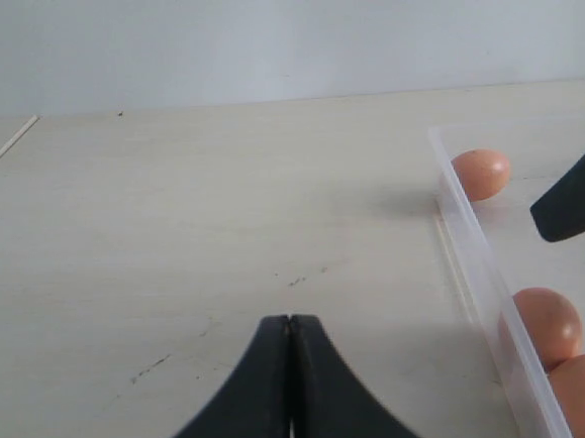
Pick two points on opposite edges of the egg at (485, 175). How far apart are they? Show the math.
True size ≈ 4.1 cm
Edges: (474, 149), (494, 194)
Size in pixels = √((494 - 474)² + (194 - 149)²) = 49 px
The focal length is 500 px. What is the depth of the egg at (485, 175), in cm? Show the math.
Depth = focal length · true size / size in pixels = 500 · 4.1 / 49 = 41.8 cm
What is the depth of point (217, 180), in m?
0.504
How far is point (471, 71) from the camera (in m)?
0.644
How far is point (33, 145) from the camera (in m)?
0.604
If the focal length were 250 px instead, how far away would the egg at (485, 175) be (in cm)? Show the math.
Depth = focal length · true size / size in pixels = 250 · 4.1 / 49 = 20.9 cm
